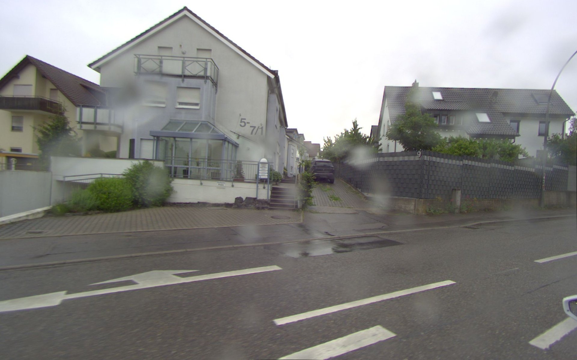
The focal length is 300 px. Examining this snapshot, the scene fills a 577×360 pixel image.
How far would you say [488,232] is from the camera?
375 inches

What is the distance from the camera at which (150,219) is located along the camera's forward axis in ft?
30.1

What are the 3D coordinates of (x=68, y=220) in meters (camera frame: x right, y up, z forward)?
(-6.43, -1.07, 8.56)

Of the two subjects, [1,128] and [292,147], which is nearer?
[1,128]

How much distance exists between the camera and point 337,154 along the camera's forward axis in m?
25.9

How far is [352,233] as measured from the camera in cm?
837

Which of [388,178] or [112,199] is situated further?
[388,178]

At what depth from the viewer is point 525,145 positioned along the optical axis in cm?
2858

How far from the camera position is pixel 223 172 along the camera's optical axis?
1560 centimetres

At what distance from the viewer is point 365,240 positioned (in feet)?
24.9

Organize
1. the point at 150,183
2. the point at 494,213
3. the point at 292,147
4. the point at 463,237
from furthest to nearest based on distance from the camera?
the point at 292,147, the point at 494,213, the point at 150,183, the point at 463,237

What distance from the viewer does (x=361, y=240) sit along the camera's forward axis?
25.0ft

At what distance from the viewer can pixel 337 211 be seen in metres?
12.3

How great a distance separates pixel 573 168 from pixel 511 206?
9.68 metres

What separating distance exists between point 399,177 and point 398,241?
6.64 metres

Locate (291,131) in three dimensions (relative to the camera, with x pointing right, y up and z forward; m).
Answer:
(0.18, 8.12, 49.25)

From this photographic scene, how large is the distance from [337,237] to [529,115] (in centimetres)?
3019

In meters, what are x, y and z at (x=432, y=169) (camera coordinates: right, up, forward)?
(6.41, 0.55, 13.34)

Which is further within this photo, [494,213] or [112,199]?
[494,213]

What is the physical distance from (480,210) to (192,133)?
14.6m

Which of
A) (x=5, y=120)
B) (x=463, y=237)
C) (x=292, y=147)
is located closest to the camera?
(x=463, y=237)

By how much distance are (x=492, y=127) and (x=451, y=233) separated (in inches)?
885

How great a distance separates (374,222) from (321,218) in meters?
1.91
